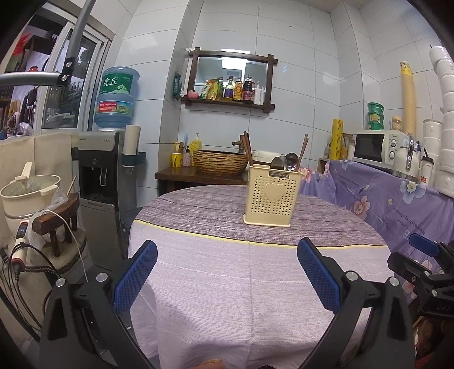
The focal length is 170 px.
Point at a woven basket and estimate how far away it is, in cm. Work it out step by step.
Position in the image: (220, 163)
Edge pixels: (218, 174), (220, 151)
Span in pixels = √((220 - 218)² + (174 - 151)²) = 23 px
True span ≈ 14.1 cm
Distance = focal length · true span / span in pixels = 170 · 14.1 / 23 = 104.2 cm
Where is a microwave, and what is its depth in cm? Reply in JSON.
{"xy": [372, 146], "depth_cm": 83.8}
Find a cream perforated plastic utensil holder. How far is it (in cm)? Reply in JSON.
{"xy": [273, 190], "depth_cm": 43.0}
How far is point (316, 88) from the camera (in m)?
1.28
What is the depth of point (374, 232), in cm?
42.0
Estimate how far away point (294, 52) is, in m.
1.18
